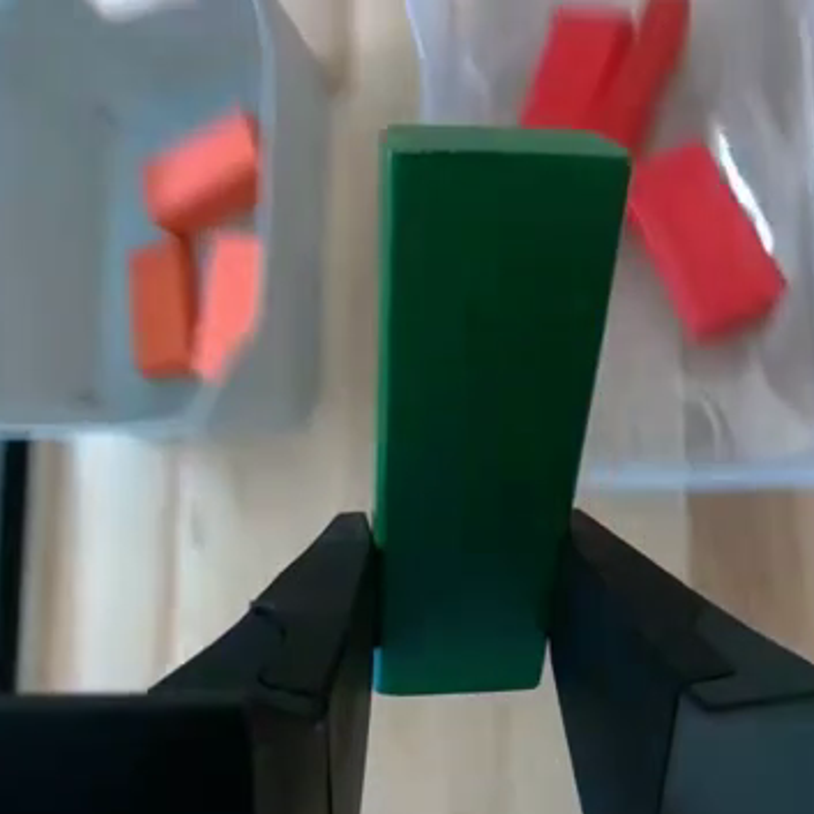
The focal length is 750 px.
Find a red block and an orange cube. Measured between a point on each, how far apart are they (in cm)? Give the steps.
Red block: at (718, 268), depth ≈ 23.9 cm
Orange cube: at (199, 181), depth ≈ 32.8 cm
Difference across the image ≈ 19.8 cm
Depth difference = 32.8 - 23.9 = 8.9 cm
Distance = √(difference across the image² + depth difference²) = √(19.8² + 8.9²) = 21.7 cm
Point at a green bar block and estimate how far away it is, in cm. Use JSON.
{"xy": [503, 197], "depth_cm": 7.3}
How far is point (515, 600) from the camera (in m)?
0.096
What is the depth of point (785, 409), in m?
0.258
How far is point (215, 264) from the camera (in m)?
0.321
